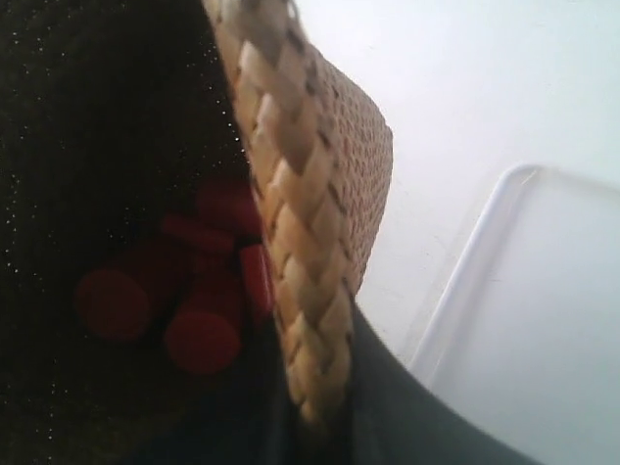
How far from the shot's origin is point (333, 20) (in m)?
0.56

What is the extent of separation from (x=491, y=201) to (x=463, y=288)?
83 millimetres

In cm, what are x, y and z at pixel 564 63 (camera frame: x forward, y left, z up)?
(45.7, -24.2, 16.1)

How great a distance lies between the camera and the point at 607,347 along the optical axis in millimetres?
343

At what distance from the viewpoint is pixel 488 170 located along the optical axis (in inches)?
16.68

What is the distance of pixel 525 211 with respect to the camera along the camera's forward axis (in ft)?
1.31

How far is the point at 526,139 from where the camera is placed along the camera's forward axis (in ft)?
1.41

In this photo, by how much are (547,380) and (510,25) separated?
35.2cm

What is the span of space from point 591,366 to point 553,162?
6.67 inches

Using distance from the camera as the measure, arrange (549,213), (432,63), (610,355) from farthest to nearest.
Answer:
(432,63)
(549,213)
(610,355)

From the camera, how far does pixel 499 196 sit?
0.41 meters

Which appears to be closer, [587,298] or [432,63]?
[587,298]

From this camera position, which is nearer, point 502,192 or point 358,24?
point 502,192

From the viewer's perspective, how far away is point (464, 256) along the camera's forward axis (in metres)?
0.39

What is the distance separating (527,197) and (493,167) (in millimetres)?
39

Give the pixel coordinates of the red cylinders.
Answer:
(204, 331)

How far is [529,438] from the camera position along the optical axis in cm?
32.9

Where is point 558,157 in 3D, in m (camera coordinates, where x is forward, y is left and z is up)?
(0.415, -0.213, 0.065)
